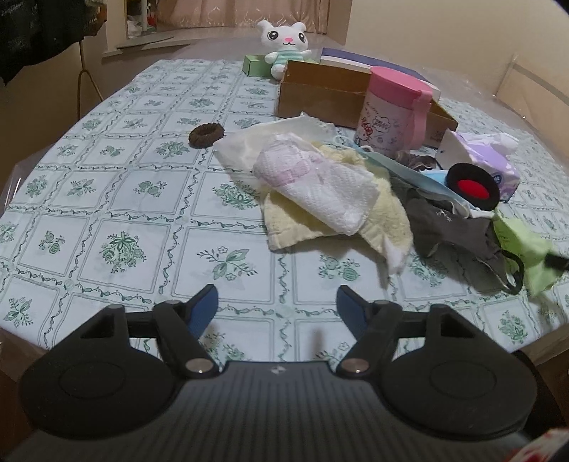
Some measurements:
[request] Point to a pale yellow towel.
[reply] (306, 227)
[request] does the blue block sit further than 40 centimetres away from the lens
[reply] Blue block not visible
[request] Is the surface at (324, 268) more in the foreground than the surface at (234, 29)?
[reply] Yes
